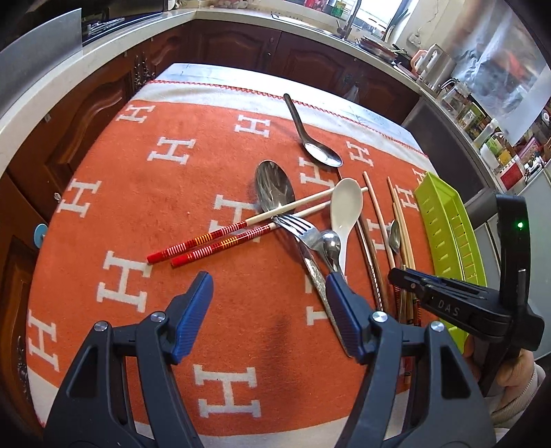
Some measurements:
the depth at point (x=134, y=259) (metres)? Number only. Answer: 0.145
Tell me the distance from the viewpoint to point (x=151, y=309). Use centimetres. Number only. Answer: 13.0
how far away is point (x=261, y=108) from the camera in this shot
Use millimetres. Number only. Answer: 299
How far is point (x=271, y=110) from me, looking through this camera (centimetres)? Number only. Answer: 30.3
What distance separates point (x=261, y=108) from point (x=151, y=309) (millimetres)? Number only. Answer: 301
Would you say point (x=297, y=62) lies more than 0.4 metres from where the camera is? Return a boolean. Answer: True
